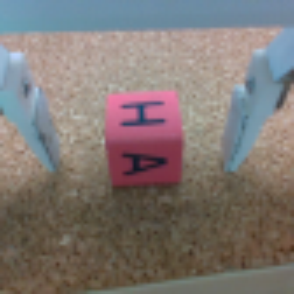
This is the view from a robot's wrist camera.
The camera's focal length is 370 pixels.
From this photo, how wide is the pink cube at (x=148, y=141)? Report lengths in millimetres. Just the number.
33
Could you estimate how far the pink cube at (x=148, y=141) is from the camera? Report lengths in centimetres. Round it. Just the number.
16
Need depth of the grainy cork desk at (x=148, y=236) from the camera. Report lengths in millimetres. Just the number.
169
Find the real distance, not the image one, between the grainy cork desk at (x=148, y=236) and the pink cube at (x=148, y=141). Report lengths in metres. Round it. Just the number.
0.04
